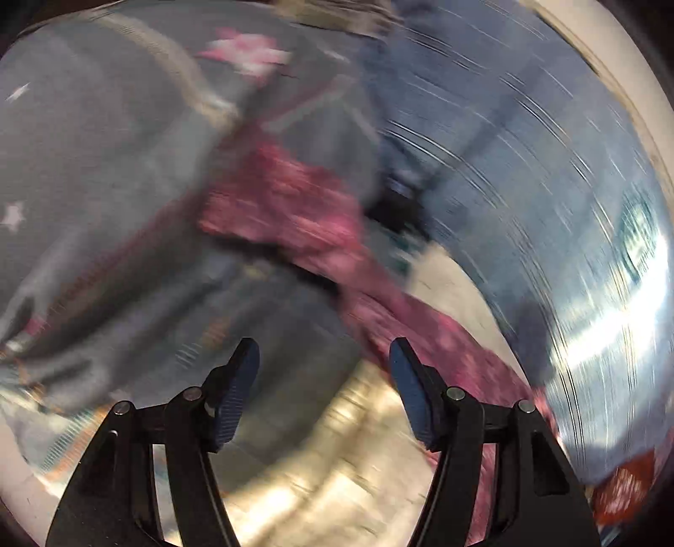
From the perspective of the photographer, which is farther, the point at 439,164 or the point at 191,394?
the point at 439,164

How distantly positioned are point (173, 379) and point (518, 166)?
14.58 inches

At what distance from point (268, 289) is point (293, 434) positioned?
0.339ft

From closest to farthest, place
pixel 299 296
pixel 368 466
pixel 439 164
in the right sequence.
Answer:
1. pixel 368 466
2. pixel 299 296
3. pixel 439 164

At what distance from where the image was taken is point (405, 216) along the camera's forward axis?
0.994ft

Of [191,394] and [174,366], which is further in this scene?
[174,366]

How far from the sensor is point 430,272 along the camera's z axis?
11.07 inches

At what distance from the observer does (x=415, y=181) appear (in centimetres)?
29.3

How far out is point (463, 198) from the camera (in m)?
0.27

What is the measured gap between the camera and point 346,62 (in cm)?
19.9

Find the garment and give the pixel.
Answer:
(295, 215)

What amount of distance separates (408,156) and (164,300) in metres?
0.30

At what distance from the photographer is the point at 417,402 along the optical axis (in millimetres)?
77

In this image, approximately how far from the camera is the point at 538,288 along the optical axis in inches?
10.16

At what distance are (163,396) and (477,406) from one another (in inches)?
6.31

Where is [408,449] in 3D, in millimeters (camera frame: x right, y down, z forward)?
(60, 125, 151)

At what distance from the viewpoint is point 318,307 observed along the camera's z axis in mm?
200

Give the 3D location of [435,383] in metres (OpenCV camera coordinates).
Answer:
(0.038, 0.037, 0.080)
